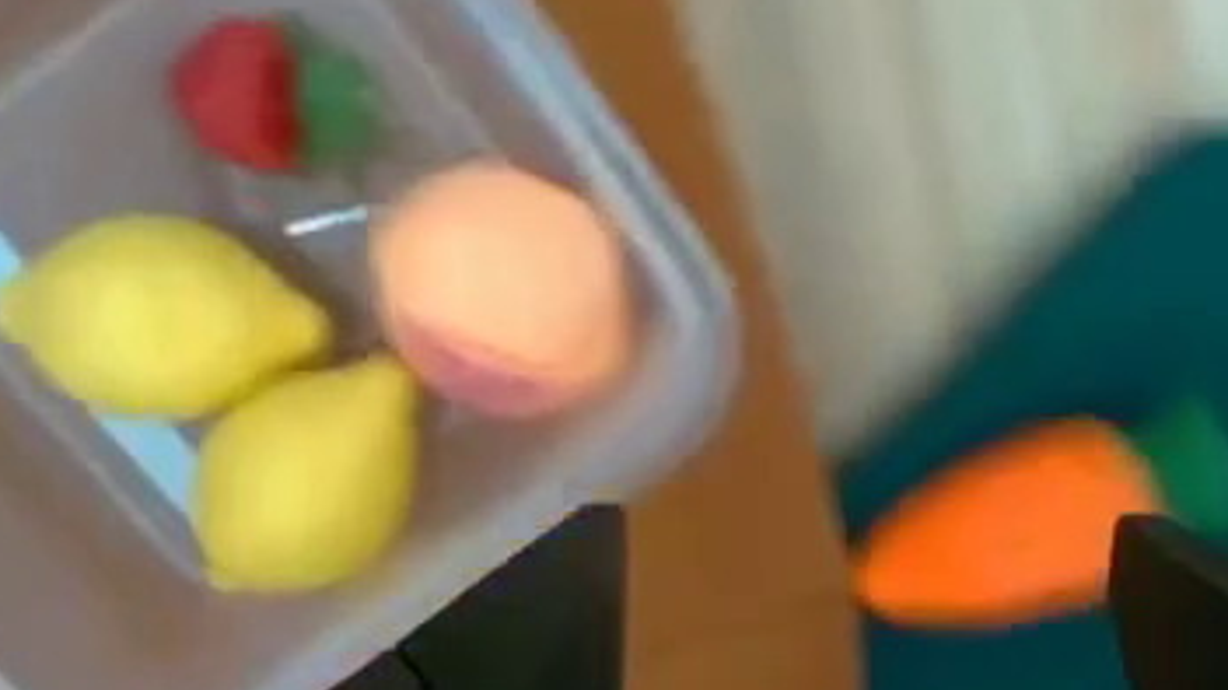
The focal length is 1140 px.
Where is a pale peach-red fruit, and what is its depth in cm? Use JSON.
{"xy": [505, 288], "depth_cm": 22.6}
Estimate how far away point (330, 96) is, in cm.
25.3
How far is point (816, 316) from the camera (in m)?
0.280
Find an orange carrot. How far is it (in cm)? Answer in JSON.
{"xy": [1012, 523], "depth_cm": 25.5}
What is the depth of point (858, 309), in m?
0.281
